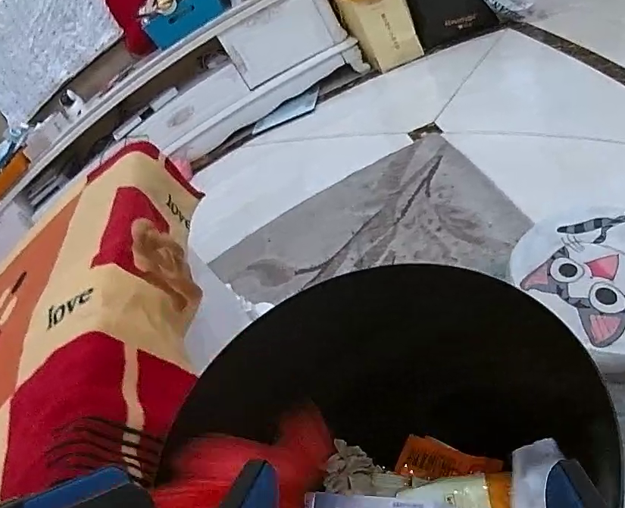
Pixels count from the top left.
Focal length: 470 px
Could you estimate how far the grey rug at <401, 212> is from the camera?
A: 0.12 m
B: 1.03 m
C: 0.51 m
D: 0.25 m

B

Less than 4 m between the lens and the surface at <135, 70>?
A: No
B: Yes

B

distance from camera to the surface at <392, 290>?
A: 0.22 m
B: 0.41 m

A

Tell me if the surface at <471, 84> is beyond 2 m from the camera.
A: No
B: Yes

A

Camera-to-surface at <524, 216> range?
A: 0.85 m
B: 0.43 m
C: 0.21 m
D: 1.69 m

A

